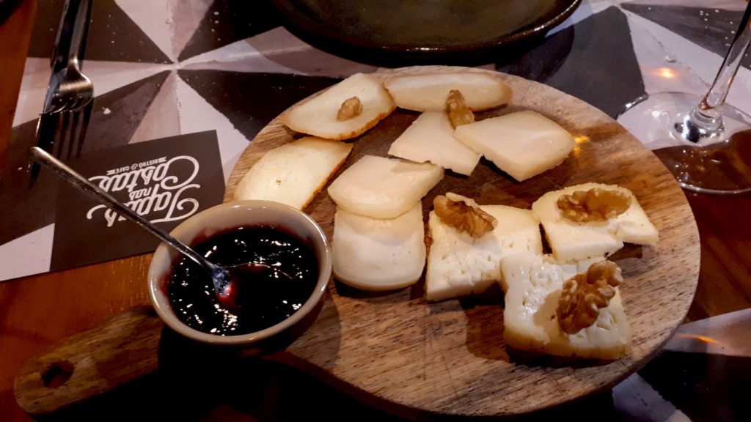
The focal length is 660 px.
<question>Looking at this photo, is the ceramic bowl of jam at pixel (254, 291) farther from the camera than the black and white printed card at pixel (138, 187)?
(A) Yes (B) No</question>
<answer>(B) No</answer>
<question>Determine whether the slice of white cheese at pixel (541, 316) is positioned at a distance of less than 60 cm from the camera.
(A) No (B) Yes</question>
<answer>(B) Yes</answer>
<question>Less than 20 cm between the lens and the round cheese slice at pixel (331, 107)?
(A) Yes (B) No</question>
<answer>(B) No</answer>
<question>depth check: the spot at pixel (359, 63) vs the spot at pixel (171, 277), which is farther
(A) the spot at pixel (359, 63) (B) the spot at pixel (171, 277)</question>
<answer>(A) the spot at pixel (359, 63)</answer>
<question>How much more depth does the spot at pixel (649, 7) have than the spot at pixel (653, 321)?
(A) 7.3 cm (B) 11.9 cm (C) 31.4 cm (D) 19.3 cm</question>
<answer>(D) 19.3 cm</answer>
